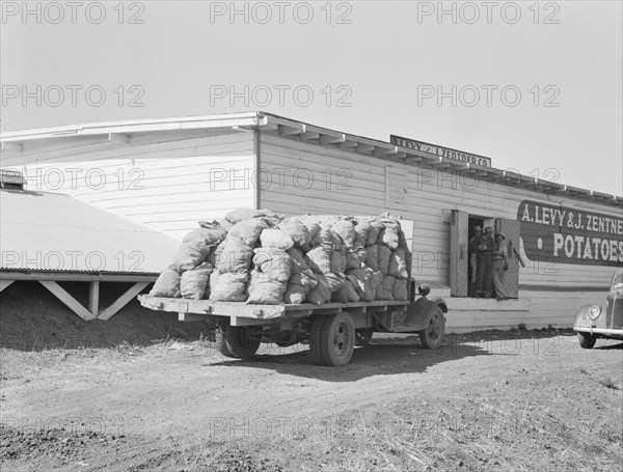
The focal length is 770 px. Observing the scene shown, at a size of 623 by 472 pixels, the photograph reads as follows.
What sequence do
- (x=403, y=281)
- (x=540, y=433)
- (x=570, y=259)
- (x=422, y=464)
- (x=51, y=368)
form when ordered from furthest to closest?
(x=570, y=259) → (x=403, y=281) → (x=51, y=368) → (x=540, y=433) → (x=422, y=464)

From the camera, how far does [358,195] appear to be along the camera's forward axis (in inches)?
702

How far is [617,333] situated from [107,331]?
11.0m

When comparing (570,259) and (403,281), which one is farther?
(570,259)

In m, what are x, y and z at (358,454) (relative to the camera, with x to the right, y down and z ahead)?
(0.45, 2.10, 7.40)

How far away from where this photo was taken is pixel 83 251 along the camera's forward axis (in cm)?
1446

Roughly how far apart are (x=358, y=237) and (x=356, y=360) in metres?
2.17

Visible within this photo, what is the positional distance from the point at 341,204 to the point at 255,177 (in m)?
2.68

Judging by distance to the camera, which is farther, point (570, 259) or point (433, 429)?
point (570, 259)

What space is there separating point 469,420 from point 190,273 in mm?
4757

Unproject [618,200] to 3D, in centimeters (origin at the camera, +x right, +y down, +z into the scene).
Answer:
(1128, -130, 2836)

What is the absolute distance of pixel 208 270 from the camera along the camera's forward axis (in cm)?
1169

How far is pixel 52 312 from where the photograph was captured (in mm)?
13453

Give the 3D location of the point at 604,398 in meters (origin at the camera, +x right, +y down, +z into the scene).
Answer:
(4.47, 2.48, 11.76)

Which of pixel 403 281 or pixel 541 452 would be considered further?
pixel 403 281

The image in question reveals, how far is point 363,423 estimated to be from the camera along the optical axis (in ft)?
27.0

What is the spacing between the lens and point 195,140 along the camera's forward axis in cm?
1666

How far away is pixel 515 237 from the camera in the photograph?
74.9ft

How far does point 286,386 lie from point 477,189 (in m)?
12.9

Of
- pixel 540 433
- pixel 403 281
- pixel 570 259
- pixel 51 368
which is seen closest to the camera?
pixel 540 433

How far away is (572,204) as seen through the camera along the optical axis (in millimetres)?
26500

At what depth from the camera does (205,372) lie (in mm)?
11359

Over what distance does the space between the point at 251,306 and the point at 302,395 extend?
1604 millimetres
